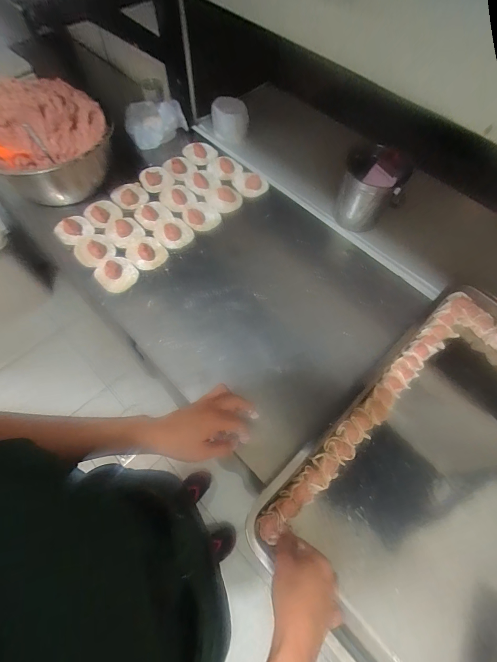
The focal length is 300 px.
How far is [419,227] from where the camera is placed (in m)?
0.803

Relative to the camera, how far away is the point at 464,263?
826 millimetres

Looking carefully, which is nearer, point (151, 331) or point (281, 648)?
point (281, 648)

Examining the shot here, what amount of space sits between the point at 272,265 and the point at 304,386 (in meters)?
0.262

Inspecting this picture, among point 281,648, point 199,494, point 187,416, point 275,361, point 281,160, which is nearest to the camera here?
point 281,648

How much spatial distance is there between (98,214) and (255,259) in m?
0.362

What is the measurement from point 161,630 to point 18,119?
83.5 cm

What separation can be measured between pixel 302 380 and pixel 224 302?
0.211 m

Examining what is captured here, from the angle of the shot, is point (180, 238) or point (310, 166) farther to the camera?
point (310, 166)

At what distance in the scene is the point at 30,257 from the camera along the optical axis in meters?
1.384

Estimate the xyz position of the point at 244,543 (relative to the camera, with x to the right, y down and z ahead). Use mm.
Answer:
(-14, 757, 1087)

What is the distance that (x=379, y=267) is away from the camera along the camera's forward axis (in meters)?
0.631

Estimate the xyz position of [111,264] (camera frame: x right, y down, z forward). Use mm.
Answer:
(-276, -134, 613)

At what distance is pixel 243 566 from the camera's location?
3.560 ft

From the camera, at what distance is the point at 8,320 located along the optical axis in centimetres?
147.1

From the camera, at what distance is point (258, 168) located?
35.23 inches

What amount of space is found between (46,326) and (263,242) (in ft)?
4.410

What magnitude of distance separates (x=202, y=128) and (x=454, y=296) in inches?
30.69

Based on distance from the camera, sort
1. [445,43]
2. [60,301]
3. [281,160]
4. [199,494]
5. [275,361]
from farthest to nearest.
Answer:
1. [60,301]
2. [199,494]
3. [281,160]
4. [445,43]
5. [275,361]

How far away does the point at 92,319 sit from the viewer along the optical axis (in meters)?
1.497

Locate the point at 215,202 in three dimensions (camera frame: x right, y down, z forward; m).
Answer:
(-0.077, -0.297, 0.705)

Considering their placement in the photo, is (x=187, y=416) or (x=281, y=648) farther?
(x=187, y=416)

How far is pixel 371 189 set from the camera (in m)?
0.594
